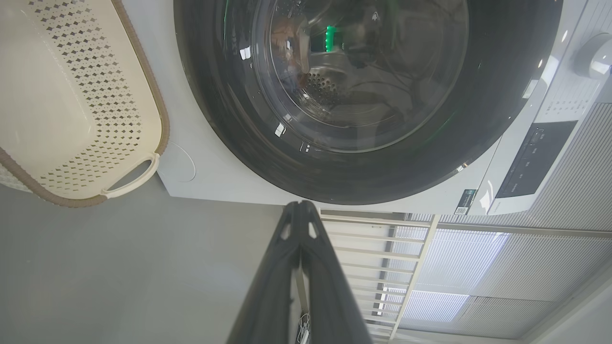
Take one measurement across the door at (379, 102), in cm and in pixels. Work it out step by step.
Physical span ≈ 44.6 cm
Endpoints: (197, 102), (525, 102)
Span in pixels = 525 - 197 = 328 px
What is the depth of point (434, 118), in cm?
34.1
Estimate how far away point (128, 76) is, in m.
0.35
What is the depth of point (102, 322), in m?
0.39
